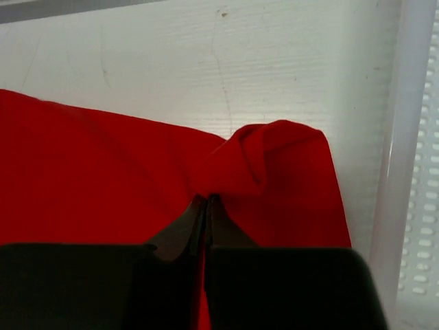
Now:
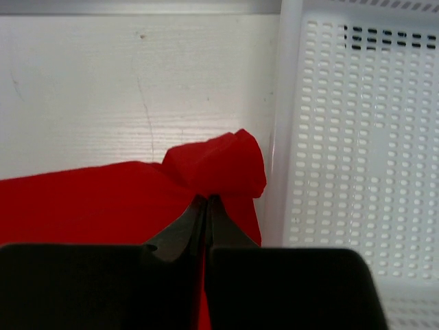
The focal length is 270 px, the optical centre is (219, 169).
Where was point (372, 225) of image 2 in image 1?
out of view
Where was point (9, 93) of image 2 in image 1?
[98, 82]
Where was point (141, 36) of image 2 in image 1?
[222, 14]
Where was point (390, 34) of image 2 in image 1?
out of view
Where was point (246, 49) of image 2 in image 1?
[345, 18]
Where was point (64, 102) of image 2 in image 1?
[145, 89]
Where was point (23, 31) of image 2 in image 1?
[113, 22]
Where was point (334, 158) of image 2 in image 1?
out of view
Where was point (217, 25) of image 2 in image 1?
out of view
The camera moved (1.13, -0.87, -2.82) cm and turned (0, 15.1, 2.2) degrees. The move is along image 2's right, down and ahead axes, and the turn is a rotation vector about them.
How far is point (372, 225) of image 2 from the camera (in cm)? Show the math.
Match in image 1: out of view, so can't triangulate
Depth by eye ≈ 27.5 cm
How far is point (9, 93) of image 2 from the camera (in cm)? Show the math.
Match in image 1: (98, 82)
Lens distortion: small
Corrected for the turn = (98, 82) rotated by (0, -15.1, -2.2) degrees = (-6, 73)
Shift in y = 73 - 93 = -20 px
Pixels from centre = 73 - 169 = -96 px
Depth = (focal length * move down - pixels from centre * move ahead) / shift = (270 * (-0.87) - (-96) * (-2.82)) / (-20) = (-234.9 - 270.72) / (-20) = -505.62 / (-20) = 25.3 cm
